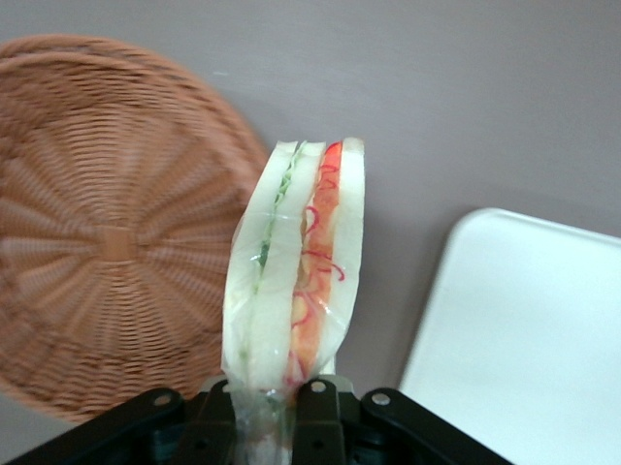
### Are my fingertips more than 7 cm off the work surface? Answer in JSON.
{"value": true}

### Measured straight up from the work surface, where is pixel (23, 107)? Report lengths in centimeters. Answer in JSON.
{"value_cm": 2.9}

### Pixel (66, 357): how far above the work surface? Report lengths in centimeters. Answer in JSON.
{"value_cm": 2.1}

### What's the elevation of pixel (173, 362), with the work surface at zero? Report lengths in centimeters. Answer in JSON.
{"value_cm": 1.5}

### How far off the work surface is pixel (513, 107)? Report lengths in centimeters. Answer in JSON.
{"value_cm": 0.0}

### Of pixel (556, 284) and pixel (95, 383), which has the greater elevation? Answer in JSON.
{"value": "pixel (95, 383)"}

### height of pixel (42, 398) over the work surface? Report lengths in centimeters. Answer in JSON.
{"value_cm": 4.9}

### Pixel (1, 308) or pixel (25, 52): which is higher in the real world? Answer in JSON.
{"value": "pixel (25, 52)"}

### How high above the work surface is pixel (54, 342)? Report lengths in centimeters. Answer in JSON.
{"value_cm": 1.7}

